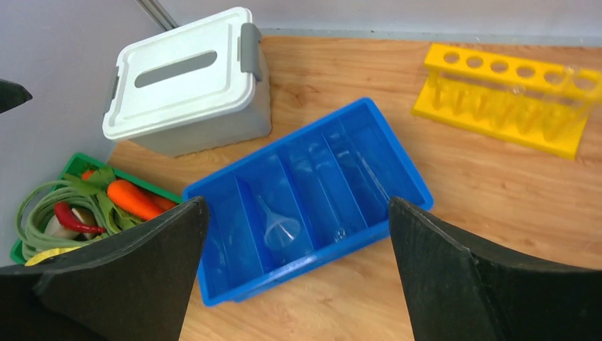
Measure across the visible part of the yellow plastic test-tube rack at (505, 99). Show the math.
Actual span ≈ 11.8 cm
Edge pixels: (498, 139), (519, 58)
Span in the image = √((519 - 498)² + (139 - 58)²) = 84 px
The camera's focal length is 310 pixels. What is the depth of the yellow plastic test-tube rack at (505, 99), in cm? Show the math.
Distance from the camera = focal length × actual span / span in the image = 310 × 11.8 / 84 = 43.5 cm
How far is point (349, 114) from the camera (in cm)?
48.4
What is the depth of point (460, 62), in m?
0.440
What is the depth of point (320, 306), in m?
0.461
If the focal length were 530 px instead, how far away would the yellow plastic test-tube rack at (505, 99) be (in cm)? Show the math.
Distance from the camera = focal length × actual span / span in the image = 530 × 11.8 / 84 = 74.5 cm
